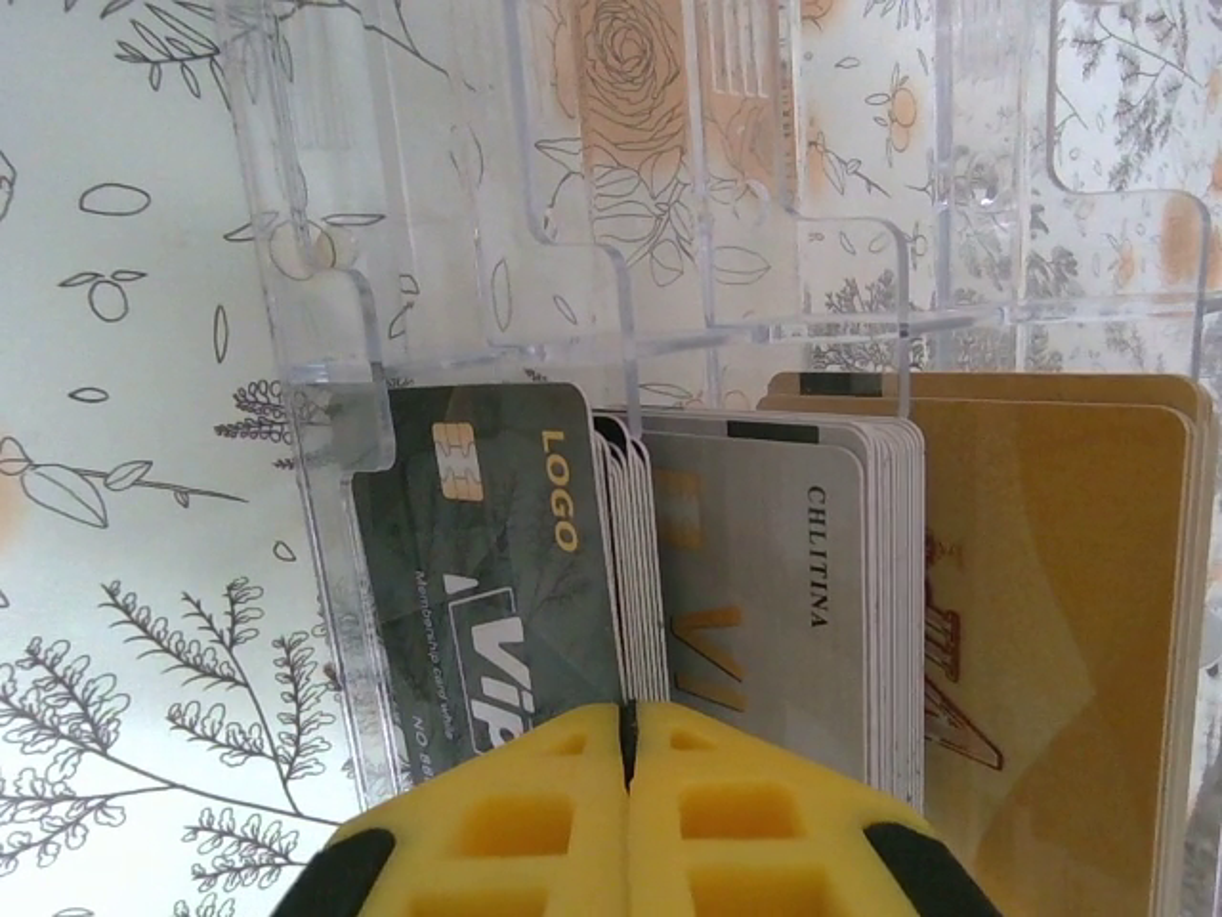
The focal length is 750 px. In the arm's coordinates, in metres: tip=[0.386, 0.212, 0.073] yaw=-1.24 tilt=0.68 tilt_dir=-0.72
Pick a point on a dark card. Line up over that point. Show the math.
Dark card: at (506, 554)
Going straight down, the gripper lands at: (445, 621)
Error right in the image ≈ -0.008 m, after correcting for the viewing angle (in raw pixels, the point is right of the landing spot)
Error up in the image ≈ 0.023 m
Image right, in the arm's axes = (cos(yaw), sin(yaw)) = (cos(-1.24), sin(-1.24)) = (0.325, -0.946)
Image up, in the arm's axes = (-sin(yaw), cos(yaw)) = (0.946, 0.325)
Move = error right × image right + error up × image up = -0.008 × (0.325, -0.946) + 0.023 × (0.946, 0.325) = (0.019, 0.015) m
Target = tip + move = (0.386, 0.212) + (0.019, 0.015) = (0.405, 0.227) m
Distance to move = √(0.019² + 0.015²) = 0.024 m
Lined up before moving (within 0.02 m)? 0.024 ≥ 0.02, so no
